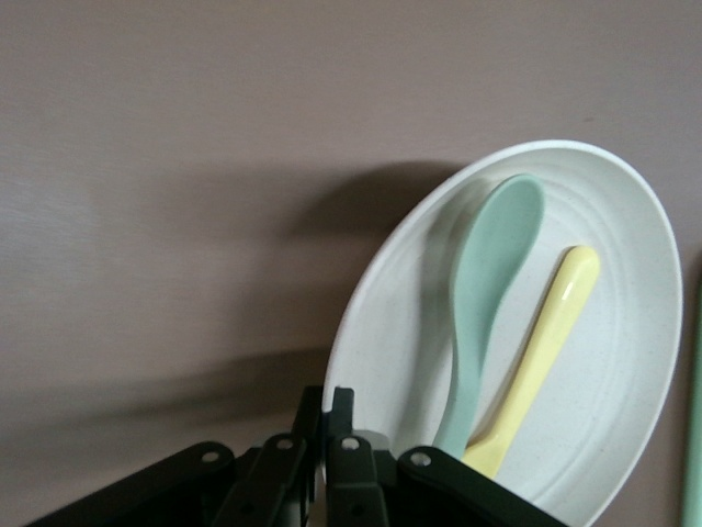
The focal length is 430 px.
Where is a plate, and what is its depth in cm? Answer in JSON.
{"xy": [581, 439], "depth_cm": 21.4}
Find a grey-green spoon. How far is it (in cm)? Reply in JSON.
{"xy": [502, 230], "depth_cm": 15.8}
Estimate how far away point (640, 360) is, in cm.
21.2
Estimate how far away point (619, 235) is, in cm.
19.0
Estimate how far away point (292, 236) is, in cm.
18.4
